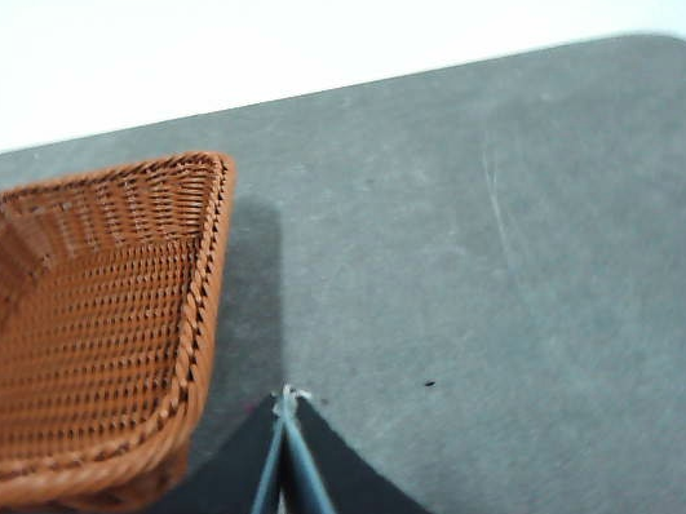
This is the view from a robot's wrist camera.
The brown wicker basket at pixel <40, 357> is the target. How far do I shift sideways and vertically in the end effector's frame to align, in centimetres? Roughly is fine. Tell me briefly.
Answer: You'd move 15 centimetres left and 9 centimetres down.
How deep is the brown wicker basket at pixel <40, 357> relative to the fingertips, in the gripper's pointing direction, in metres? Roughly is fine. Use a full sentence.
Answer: Along the tool axis, the brown wicker basket at pixel <40, 357> sits beyond the tool tip by 0.19 metres.
